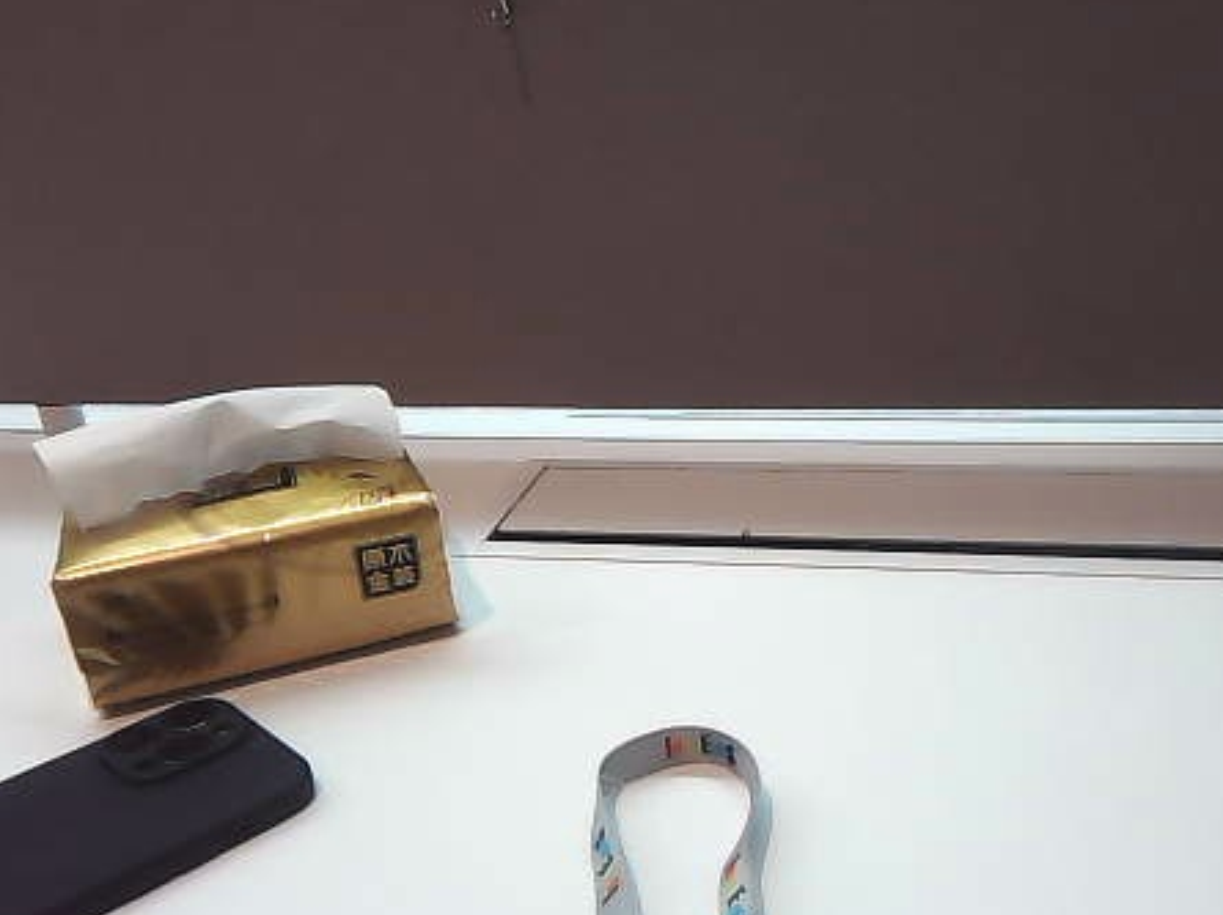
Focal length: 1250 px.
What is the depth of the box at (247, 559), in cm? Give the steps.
Real size: about 7.2 cm
Endpoints: (228, 481), (274, 665)
Size in the image = sqrt((274 - 228)^2 + (665 - 481)^2) = 190 px
Distance from the camera = focal length * real size / size in the image = 1250 * 7.2 / 190 = 47.4 cm
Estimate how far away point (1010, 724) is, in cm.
42.4
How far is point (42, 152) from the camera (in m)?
0.67
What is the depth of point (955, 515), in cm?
58.1
